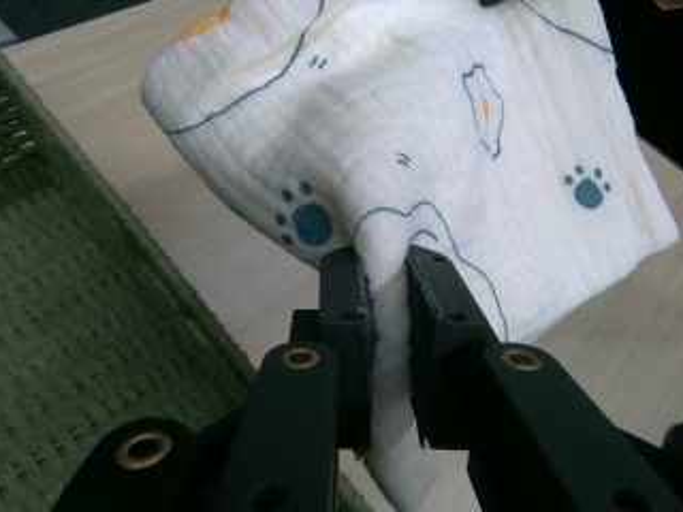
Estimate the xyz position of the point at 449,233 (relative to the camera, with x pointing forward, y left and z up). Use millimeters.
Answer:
(101, -23, 5)

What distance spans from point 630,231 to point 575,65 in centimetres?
5.1

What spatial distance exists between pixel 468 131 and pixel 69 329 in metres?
0.28

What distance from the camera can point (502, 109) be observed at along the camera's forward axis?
0.400ft

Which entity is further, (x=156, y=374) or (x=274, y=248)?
(x=274, y=248)

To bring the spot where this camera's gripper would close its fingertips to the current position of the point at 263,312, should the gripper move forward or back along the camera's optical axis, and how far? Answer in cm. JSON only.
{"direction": "forward", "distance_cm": 20.9}

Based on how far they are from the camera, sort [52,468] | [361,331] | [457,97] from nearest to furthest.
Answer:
[361,331]
[457,97]
[52,468]

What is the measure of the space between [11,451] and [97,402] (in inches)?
1.81

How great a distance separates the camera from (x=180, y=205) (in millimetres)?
348

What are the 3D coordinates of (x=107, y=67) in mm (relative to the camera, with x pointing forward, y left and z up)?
(392, 199, 161)

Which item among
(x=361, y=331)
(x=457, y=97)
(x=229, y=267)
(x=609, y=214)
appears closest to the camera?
(x=361, y=331)

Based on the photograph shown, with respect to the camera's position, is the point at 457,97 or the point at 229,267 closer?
the point at 457,97

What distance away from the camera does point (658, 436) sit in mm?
345

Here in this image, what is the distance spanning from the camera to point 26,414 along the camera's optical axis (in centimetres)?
25.9

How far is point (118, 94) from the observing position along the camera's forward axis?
15.04 inches

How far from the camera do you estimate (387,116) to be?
0.10m

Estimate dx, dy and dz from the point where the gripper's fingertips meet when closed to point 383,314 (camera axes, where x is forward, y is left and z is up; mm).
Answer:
(-22, 1, -4)

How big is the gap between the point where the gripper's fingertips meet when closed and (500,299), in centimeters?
2.8

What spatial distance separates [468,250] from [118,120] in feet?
1.16

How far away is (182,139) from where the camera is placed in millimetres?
109

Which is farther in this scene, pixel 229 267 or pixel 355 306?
pixel 229 267

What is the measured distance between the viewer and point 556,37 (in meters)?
0.13

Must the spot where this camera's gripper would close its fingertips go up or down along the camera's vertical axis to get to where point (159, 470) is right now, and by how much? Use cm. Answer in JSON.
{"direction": "down", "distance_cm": 1.7}

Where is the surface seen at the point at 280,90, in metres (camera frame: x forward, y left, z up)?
(0.105, 0.014, 0.038)

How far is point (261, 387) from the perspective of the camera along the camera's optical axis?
2.46 inches

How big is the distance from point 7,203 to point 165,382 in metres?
0.17

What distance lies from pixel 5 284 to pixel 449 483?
0.31 metres
